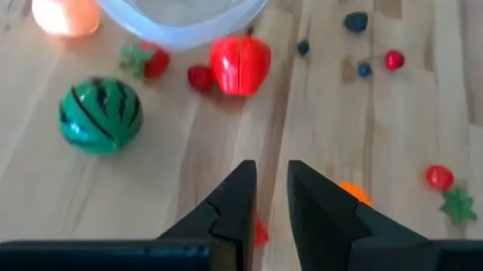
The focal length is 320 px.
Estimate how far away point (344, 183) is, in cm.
29.8
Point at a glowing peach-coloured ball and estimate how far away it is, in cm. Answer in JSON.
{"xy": [65, 12], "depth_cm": 27.6}
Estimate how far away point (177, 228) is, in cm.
6.3
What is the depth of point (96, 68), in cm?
30.0
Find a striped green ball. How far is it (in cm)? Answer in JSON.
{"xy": [99, 107], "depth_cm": 23.1}
